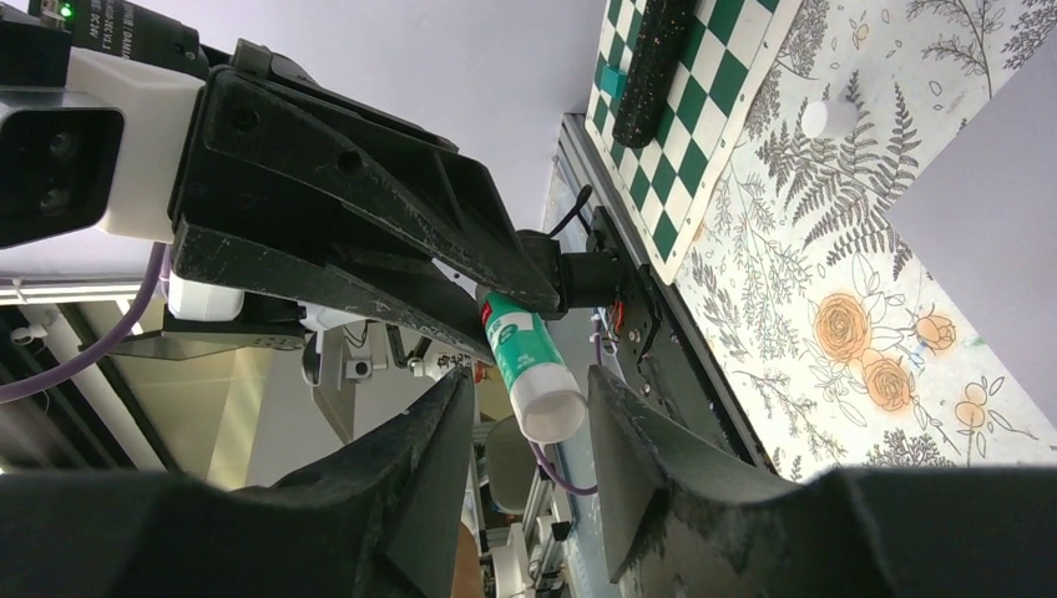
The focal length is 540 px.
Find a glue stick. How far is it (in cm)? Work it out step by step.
Location: (549, 401)
Edges: (500, 371), (556, 350)
Apparent span = √((556 - 500)² + (371 - 350)²) = 60 px
Physical span ≈ 1.7 cm
Depth = focal length · physical span / apparent span = 540 · 1.7 / 60 = 15.3 cm
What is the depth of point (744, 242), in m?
0.391
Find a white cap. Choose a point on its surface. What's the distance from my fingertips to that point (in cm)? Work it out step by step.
Where the fingertips would meet: pixel (530, 371), depth ≈ 14.9 cm
White cap: pixel (827, 121), depth ≈ 28.5 cm
Ahead = object depth - fingertip depth = 28.5 - 14.9 = 13.6 cm
Right of the fingertips ≈ 15.7 cm
Down from the fingertips ≈ -11.6 cm
Total distance = √(ahead² + right² + down²) = √(13.6² + 15.7² + (-11.6)²) = 23.8 cm
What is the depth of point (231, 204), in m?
0.183
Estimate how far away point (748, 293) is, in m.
0.389
